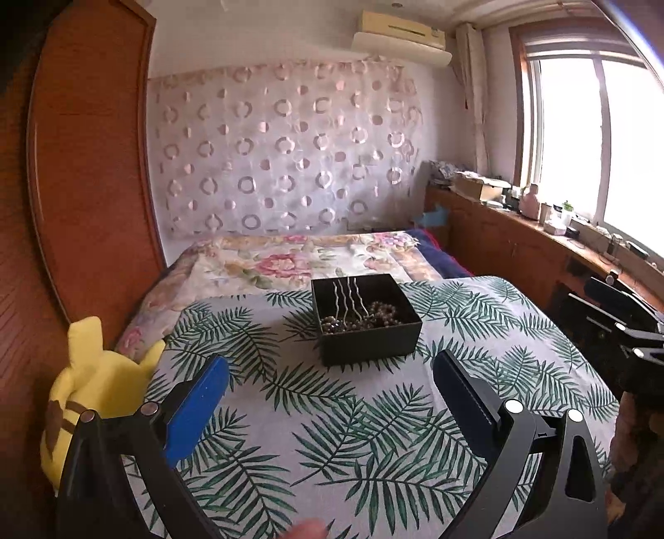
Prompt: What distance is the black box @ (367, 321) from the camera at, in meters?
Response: 0.347 meters

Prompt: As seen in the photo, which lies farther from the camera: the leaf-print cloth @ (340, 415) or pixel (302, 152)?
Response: Pixel (302, 152)

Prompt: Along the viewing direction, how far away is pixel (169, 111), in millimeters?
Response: 1445 millimeters

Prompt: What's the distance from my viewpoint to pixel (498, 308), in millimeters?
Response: 410 millimeters

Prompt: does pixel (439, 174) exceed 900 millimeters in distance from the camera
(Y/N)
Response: Y

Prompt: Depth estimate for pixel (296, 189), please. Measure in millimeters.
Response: 2027 millimeters

